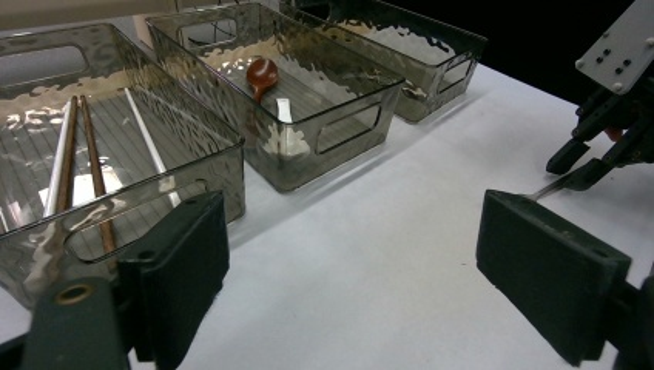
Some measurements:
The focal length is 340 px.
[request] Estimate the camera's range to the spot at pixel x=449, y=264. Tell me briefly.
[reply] It's 0.270 meters away.
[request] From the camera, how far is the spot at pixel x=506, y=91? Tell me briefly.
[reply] Roughly 0.516 meters.
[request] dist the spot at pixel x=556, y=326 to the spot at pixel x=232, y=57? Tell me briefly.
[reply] Best guess: 0.487 meters.
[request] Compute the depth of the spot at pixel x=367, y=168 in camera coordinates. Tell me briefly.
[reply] About 0.345 meters.
